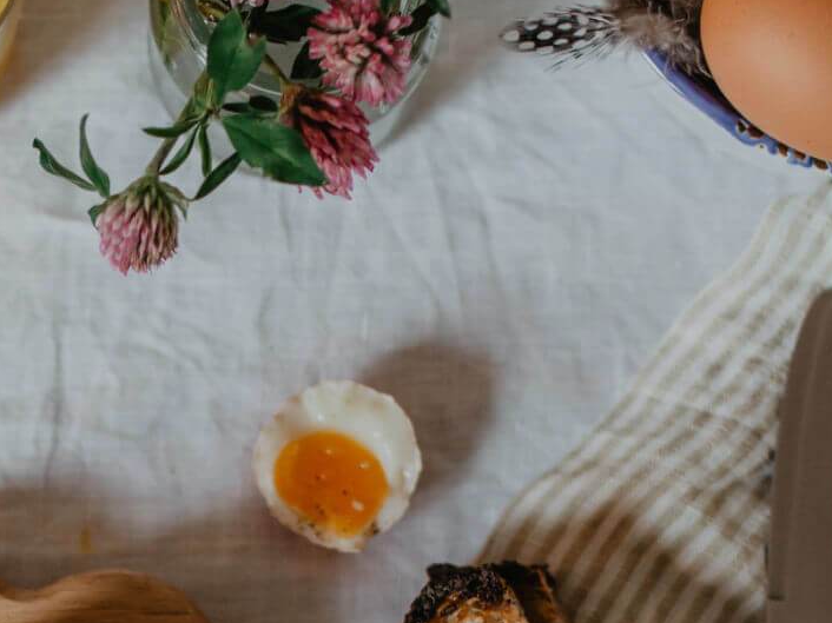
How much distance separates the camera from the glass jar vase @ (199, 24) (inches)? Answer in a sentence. The glass jar vase @ (199, 24) has a depth from the camera of 18.2 in.
